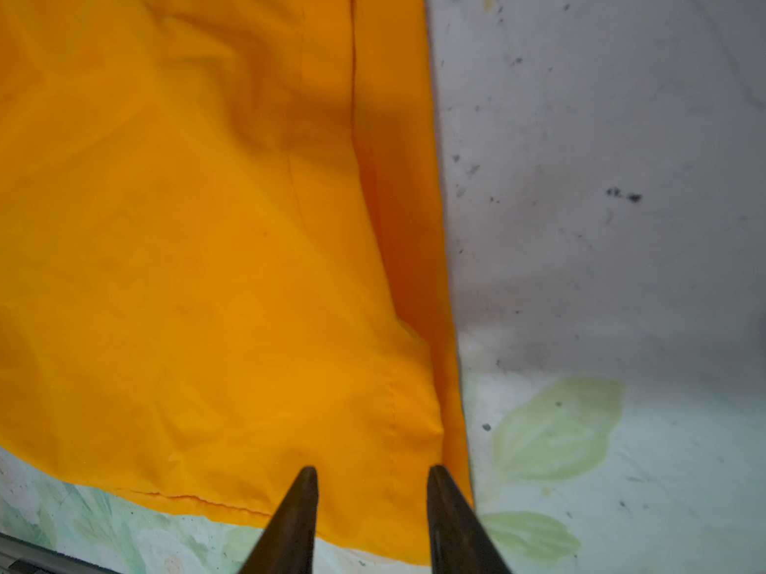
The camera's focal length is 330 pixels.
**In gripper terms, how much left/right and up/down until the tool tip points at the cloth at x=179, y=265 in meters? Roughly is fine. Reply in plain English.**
Shift 0.09 metres to the left and 0.03 metres up.

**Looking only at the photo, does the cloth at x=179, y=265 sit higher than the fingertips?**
Yes.

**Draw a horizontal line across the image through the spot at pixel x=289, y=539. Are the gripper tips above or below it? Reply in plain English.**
The gripper tips appear above the spot at pixel x=289, y=539 in the image.

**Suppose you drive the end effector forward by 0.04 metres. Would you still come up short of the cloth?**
Yes

